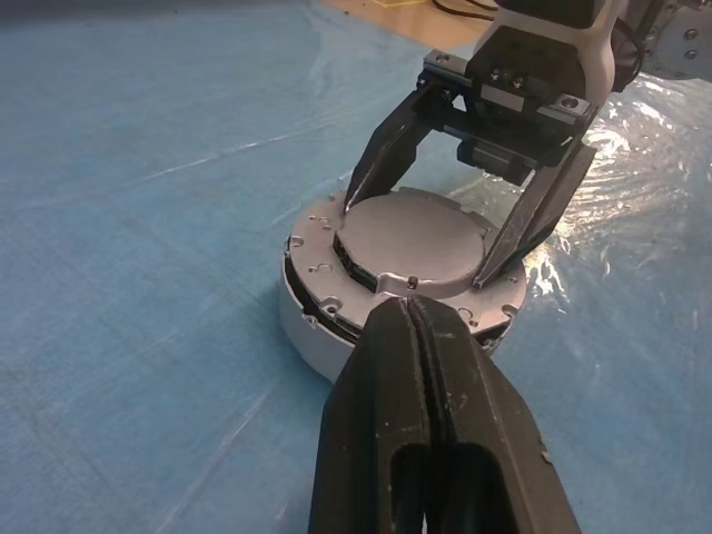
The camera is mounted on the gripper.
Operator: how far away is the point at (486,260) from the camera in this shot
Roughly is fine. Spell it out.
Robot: one hundred fifty-nine millimetres
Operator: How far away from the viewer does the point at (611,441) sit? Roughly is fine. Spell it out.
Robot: one hundred seventy-five millimetres
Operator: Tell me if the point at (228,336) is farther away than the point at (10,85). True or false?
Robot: false
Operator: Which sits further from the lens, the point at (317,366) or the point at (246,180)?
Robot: the point at (246,180)
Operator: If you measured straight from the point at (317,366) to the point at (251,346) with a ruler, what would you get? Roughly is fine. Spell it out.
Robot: thirty-seven millimetres
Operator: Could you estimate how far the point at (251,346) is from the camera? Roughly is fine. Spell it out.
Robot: one hundred eighty millimetres
